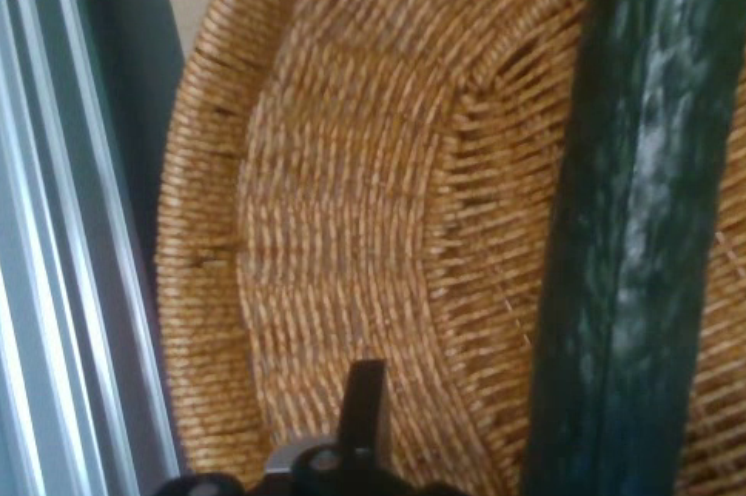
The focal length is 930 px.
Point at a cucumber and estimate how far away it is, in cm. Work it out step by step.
Pixel: (640, 224)
Edge pixels: (561, 179), (719, 204)
Size in the image = √((719 − 561)² + (204 − 179)²) = 160 px
Real size ≈ 3.5 cm
Distance from the camera = focal length × real size / size in the image = 930 × 3.5 / 160 = 20.3 cm
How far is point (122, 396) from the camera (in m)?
0.412
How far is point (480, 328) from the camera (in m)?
0.262
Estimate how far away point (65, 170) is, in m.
0.418
